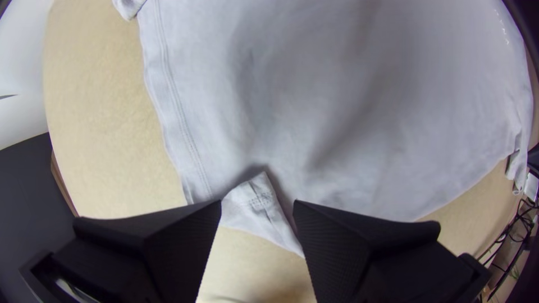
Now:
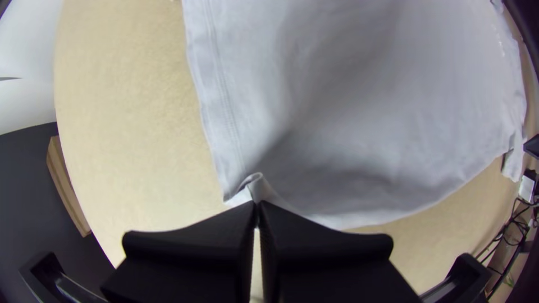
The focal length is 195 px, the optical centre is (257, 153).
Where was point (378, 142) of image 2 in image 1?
[351, 160]
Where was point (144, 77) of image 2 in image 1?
[114, 101]
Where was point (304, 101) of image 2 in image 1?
[261, 119]
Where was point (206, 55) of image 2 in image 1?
[162, 76]
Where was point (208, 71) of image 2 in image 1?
[165, 93]
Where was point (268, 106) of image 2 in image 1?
[224, 127]
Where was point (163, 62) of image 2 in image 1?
[127, 85]
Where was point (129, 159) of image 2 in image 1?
[112, 176]
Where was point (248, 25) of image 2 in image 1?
[199, 39]
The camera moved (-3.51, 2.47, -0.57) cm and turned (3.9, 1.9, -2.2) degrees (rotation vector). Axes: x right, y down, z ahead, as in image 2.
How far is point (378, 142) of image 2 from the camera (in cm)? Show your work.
Same point in image 1: (351, 160)
Lens distortion: too large to triangulate
Depth by eye ≈ 13.5 cm
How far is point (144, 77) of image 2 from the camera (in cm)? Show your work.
Same point in image 1: (114, 101)
Lens distortion: too large to triangulate
Depth by eye ≈ 14.8 cm
